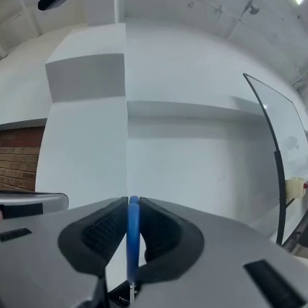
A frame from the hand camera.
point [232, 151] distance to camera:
74.6 cm
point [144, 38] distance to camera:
71.0 cm
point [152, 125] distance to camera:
66.1 cm
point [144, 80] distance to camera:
55.5 cm
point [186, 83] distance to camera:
61.2 cm
